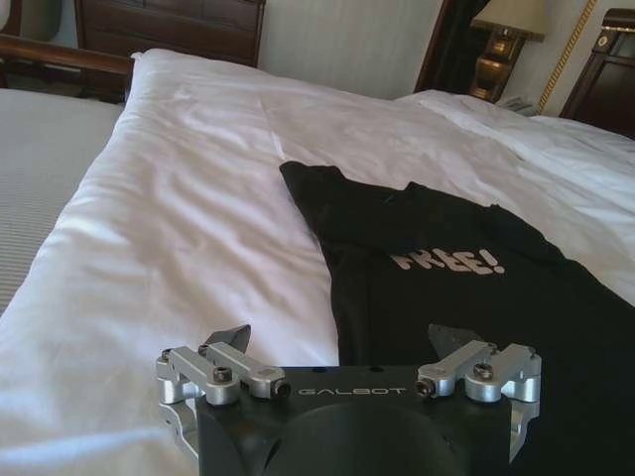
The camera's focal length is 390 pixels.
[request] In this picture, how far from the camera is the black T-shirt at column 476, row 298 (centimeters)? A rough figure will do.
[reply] 45 cm
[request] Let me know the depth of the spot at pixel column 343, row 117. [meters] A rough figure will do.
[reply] 1.08 m
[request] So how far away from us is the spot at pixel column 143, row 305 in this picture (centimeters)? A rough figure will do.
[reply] 33 cm
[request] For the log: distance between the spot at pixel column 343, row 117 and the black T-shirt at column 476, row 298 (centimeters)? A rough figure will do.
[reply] 75 cm
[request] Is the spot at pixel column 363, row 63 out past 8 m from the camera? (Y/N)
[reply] N
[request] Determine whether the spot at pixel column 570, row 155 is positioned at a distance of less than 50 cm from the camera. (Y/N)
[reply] N
